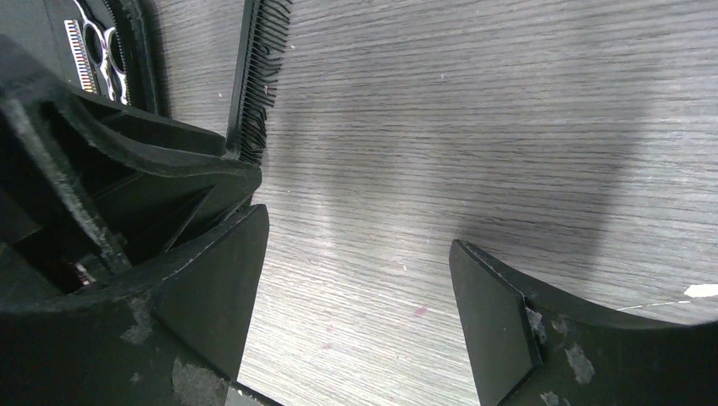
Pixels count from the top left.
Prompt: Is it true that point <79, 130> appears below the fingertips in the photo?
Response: No.

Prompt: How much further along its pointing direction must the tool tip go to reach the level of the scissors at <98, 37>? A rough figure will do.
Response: 14 centimetres ahead.

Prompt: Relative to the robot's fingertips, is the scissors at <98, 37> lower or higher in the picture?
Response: In the picture, the scissors at <98, 37> appears higher than the robot's fingertips.

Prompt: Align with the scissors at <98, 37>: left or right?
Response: I'm going with left.

